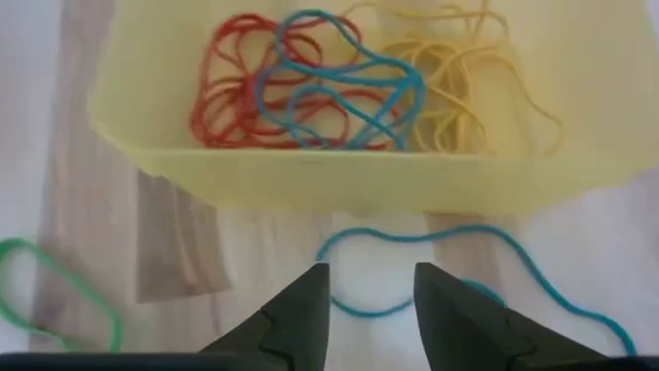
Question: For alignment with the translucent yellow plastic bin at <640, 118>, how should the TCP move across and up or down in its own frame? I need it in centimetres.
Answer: right 9.6 cm, then up 4.0 cm

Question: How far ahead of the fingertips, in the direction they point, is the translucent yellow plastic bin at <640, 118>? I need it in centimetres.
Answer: approx. 4.0 cm

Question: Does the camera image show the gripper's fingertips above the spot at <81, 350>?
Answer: yes

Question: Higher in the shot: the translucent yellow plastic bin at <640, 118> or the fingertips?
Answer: the translucent yellow plastic bin at <640, 118>

